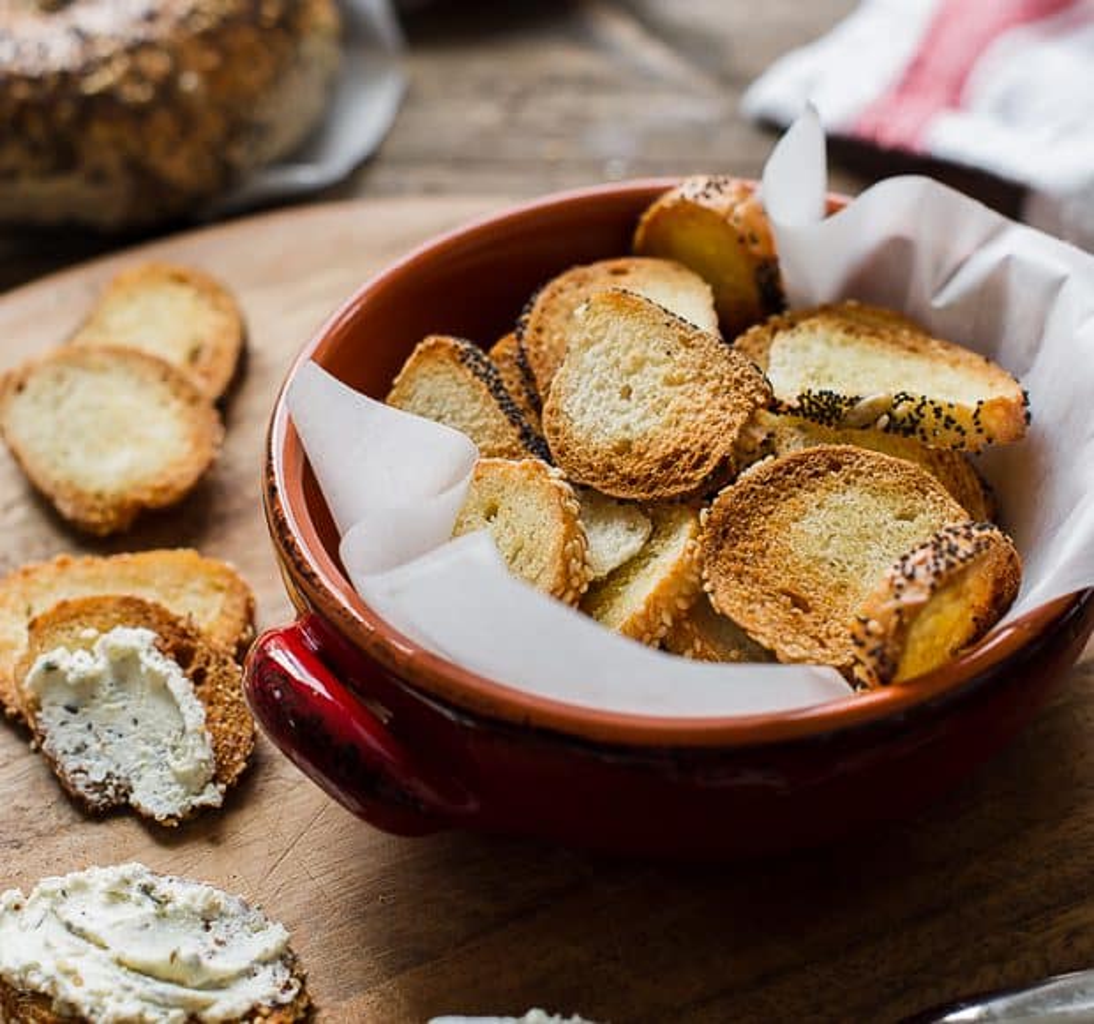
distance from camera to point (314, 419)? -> 46.0cm
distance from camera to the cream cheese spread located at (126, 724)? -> 48.7cm
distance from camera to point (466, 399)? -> 48.4cm
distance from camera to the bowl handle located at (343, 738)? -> 43.2cm
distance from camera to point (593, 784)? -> 41.5cm
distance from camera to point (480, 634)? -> 41.1cm
